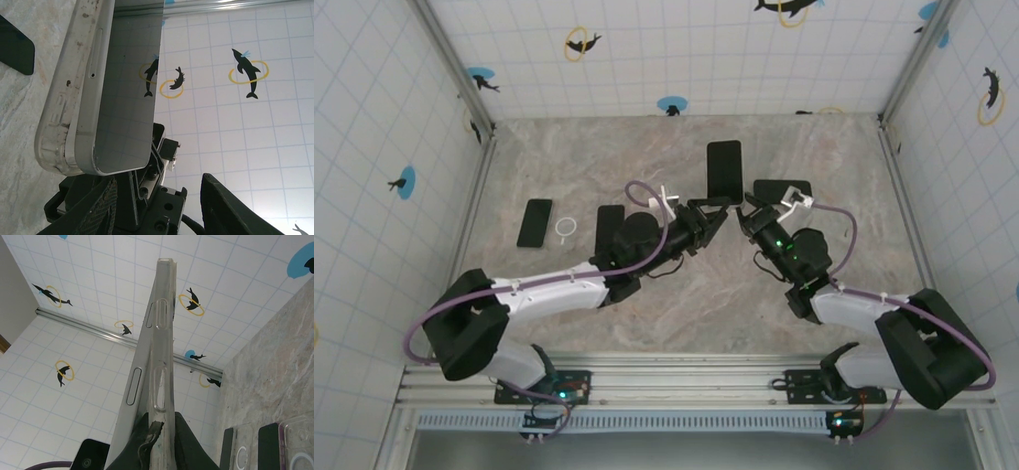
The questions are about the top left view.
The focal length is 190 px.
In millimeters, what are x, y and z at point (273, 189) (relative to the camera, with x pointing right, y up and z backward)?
(366, -223, -595)

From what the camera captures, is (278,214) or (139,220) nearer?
(139,220)

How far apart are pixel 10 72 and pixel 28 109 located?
74 mm

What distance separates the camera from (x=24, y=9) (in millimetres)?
384

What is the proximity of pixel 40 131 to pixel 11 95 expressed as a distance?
0.348 metres

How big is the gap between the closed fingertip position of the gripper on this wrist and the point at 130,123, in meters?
0.041

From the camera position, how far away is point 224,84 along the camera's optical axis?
651 millimetres

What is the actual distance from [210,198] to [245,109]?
24.48 inches

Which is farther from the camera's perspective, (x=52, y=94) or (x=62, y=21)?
(x=62, y=21)

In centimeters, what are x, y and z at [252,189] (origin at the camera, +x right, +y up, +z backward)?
(30.3, -22.5, -59.8)

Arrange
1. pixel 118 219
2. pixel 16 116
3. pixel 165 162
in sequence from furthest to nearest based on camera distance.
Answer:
pixel 16 116 > pixel 165 162 > pixel 118 219

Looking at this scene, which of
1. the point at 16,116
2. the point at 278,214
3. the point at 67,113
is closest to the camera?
the point at 67,113

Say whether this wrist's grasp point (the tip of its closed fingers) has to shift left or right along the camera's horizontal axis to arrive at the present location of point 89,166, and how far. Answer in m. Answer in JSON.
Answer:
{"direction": "left", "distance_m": 0.025}

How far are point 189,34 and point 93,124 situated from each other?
0.701 metres

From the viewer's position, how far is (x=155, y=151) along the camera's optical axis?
0.153 meters

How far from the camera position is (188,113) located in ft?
2.116

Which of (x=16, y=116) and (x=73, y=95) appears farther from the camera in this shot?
(x=16, y=116)

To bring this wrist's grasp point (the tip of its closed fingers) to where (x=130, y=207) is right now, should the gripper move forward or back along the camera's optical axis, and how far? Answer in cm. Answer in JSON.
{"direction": "forward", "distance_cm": 1.9}

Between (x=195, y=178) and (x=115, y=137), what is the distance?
551mm

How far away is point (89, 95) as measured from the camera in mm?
68

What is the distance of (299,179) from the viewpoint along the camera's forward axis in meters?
0.594

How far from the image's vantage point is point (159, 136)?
0.210 meters

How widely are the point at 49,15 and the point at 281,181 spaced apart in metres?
0.809

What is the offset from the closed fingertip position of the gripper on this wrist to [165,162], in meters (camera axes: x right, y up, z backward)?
(0.009, -0.014, -0.109)

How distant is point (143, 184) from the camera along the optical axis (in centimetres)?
14.6

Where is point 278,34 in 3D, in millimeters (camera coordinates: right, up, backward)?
(424, 292, -661)

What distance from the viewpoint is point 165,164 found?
7.94 inches
